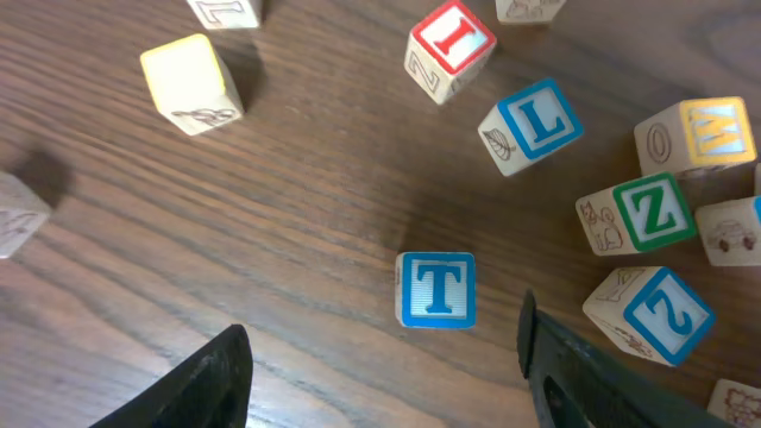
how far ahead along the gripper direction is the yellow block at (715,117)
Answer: 101 mm more.
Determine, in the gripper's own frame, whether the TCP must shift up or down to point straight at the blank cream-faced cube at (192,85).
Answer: It's up in the gripper's frame.
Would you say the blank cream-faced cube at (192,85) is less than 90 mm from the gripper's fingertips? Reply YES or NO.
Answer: NO
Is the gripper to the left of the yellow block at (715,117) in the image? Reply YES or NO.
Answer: YES
